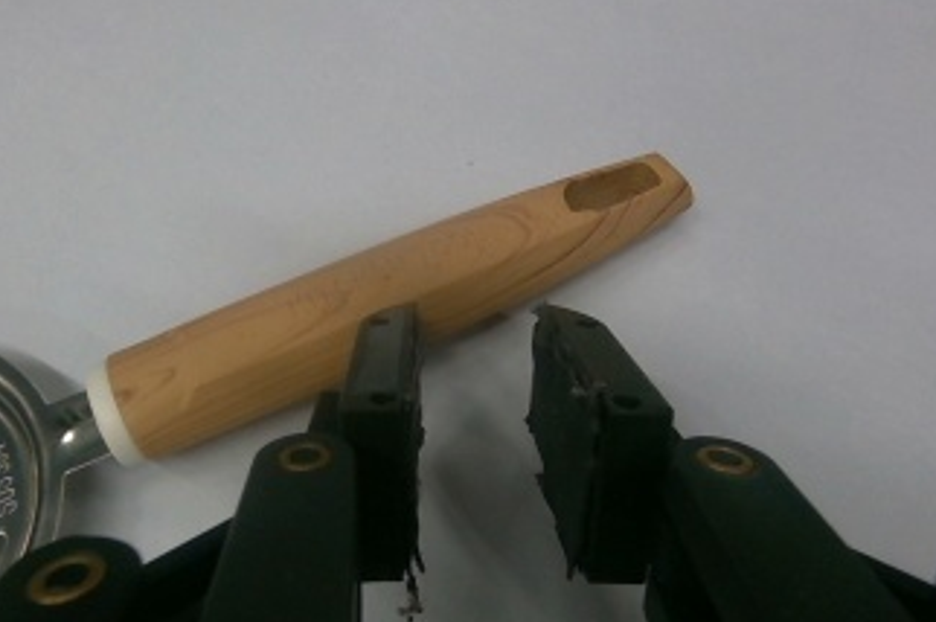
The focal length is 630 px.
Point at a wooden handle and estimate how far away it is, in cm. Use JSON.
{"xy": [260, 353], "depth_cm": 10.8}
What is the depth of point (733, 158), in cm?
15.1
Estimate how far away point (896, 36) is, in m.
0.171
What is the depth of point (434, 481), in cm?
11.9
